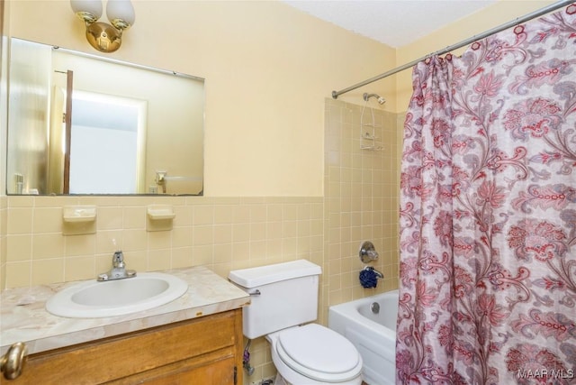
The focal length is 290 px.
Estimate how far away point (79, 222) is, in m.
1.204
